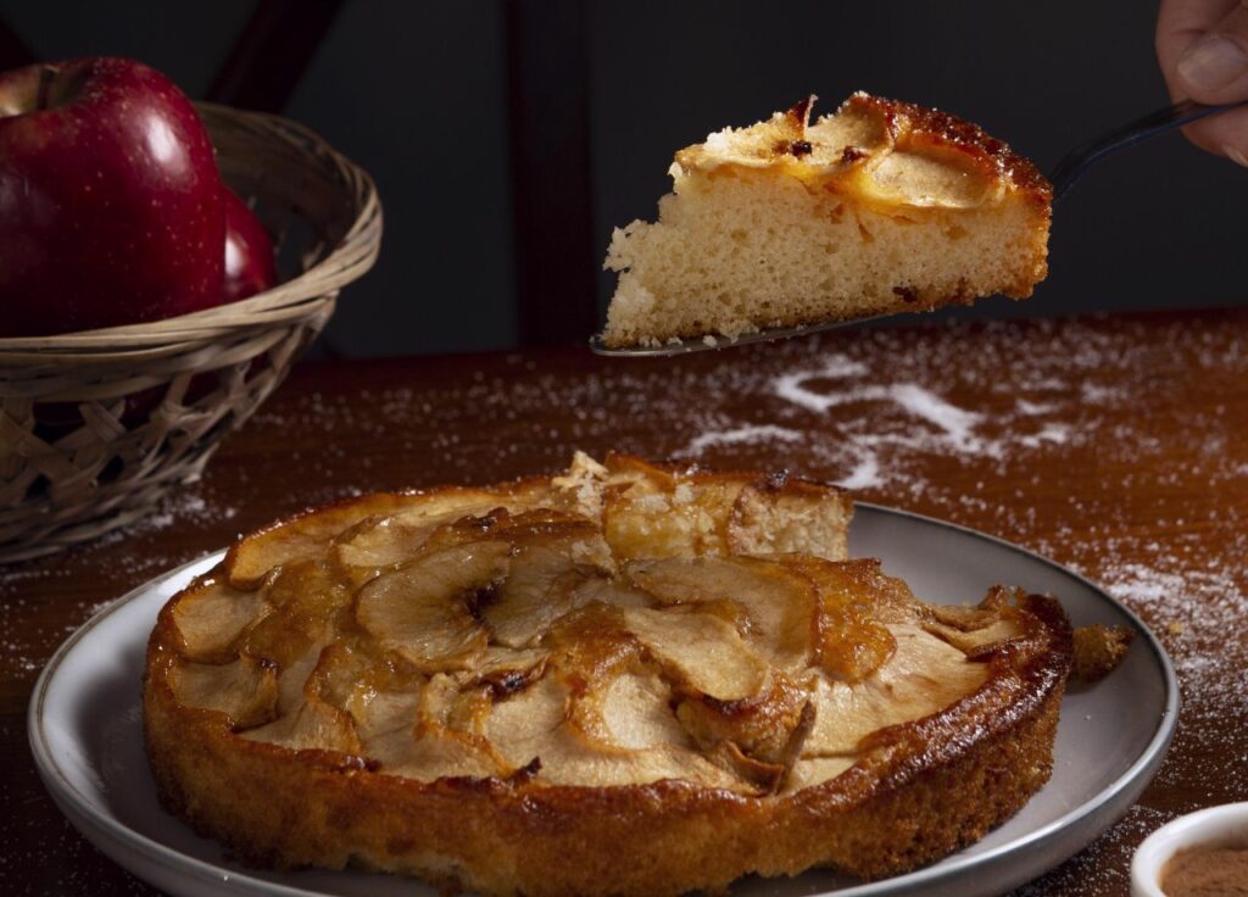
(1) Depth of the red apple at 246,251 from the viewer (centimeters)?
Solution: 68.9
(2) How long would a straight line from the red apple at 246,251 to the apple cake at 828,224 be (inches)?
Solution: 8.5
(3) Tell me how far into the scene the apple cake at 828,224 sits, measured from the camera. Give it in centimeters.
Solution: 54.0
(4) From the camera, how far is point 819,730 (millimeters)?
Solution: 473
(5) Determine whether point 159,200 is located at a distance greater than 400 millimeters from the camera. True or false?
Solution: True.
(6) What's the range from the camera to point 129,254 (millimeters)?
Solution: 612
